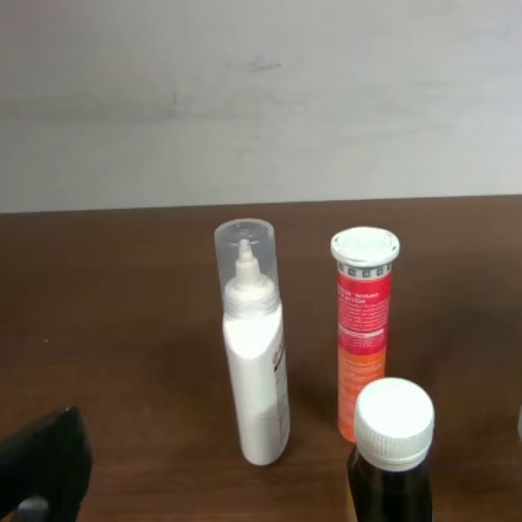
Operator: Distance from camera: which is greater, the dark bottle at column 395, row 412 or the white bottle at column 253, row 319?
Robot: white bottle
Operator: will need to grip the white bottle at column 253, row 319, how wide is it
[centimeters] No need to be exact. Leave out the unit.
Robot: 3
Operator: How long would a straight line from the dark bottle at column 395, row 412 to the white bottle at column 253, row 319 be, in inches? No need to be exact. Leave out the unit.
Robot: 4
